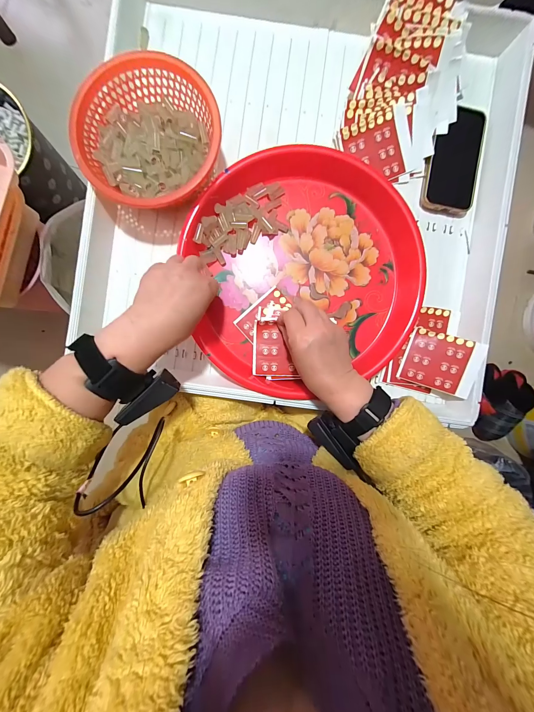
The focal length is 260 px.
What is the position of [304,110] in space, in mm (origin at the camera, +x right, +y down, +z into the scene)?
(54, -360, 386)

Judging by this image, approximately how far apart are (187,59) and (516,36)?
47.9 centimetres

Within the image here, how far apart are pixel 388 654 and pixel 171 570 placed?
13.3 centimetres

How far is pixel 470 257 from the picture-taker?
40.0 cm

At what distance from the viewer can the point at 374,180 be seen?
36.5 centimetres

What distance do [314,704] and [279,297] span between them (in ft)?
1.202

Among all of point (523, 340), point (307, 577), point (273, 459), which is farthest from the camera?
point (523, 340)

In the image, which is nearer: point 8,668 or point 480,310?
point 8,668

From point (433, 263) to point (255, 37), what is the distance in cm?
42.7

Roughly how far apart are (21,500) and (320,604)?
23.3 cm

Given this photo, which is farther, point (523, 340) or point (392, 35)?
point (523, 340)

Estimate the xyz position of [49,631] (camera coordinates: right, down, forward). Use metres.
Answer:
(-0.120, 0.151, 0.145)

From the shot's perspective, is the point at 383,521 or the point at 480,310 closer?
the point at 383,521

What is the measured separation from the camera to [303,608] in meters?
0.165

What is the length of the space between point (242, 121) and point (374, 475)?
19.98 inches

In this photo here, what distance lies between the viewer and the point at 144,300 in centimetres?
26.4

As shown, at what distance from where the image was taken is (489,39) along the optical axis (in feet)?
1.325

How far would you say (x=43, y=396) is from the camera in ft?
0.715

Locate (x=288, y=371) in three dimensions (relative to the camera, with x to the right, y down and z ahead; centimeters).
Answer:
(3.0, 2.2, 37.2)

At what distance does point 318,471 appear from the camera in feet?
0.852

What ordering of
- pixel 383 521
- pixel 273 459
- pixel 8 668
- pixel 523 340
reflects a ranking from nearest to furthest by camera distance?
pixel 8 668, pixel 383 521, pixel 273 459, pixel 523 340

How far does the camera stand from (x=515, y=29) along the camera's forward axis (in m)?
0.381

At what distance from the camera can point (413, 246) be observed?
36.0cm
